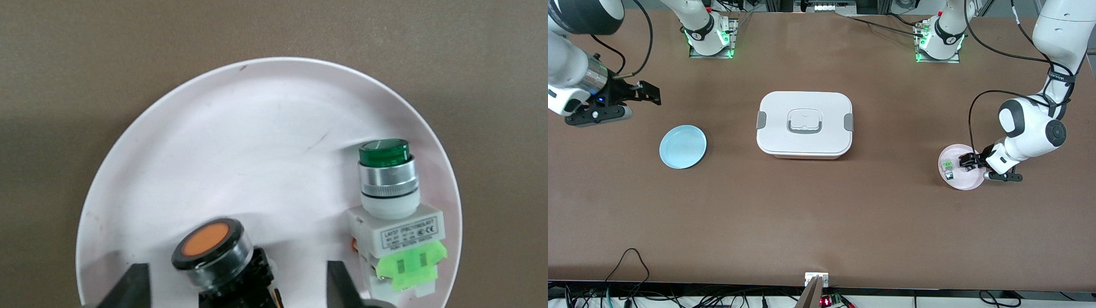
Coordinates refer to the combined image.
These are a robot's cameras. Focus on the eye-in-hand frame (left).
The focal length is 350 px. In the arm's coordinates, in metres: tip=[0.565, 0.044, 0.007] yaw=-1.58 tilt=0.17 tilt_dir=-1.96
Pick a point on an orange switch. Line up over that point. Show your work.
Orange switch: at (227, 272)
Where the gripper would land: (239, 274)
Gap right in the picture ≈ -0.007 m
Gap up in the picture ≈ 0.010 m
Picture right, in the arm's axes = (cos(yaw), sin(yaw)) = (cos(-1.58), sin(-1.58)) = (-0.009, -1.000)
Picture up, in the arm's axes = (-sin(yaw), cos(yaw)) = (1.000, -0.009)
Move = gap right × picture right + gap up × picture up = -0.007 × (-0.009, -1.000) + 0.010 × (1.000, -0.009) = (0.010, 0.007) m
New position = tip + move = (0.565, 0.044) + (0.010, 0.007) = (0.575, 0.051) m
Distance to move = √(0.010² + 0.007²) = 0.012 m
Already lined up (within 0.02 m)? 0.012 < 0.02, so yes
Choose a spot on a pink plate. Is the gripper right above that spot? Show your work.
Pink plate: at (241, 129)
Where the gripper would land: (239, 274)
Gap right in the picture ≈ 0.003 m
Gap up in the picture ≈ 0.067 m
Picture right, in the arm's axes = (cos(yaw), sin(yaw)) = (cos(-1.58), sin(-1.58)) = (-0.009, -1.000)
Picture up, in the arm's axes = (-sin(yaw), cos(yaw)) = (1.000, -0.009)
Move = gap right × picture right + gap up × picture up = 0.003 × (-0.009, -1.000) + 0.067 × (1.000, -0.009) = (0.067, -0.004) m
New position = tip + move = (0.565, 0.044) + (0.067, -0.004) = (0.632, 0.040) m
Distance to move = √(0.067² + (-0.004)²) = 0.067 m
Lined up (within 0.02 m)? 0.067 ≥ 0.02, so no
